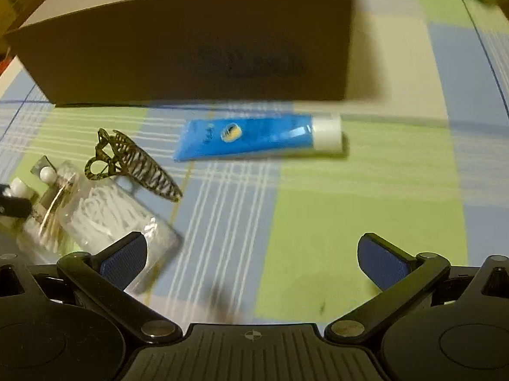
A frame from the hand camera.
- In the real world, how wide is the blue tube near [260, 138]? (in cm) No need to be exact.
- 3 cm
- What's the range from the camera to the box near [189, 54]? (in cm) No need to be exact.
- 26 cm
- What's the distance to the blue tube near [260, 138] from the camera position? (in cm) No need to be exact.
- 26 cm
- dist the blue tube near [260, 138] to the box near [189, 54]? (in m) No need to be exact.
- 0.09 m
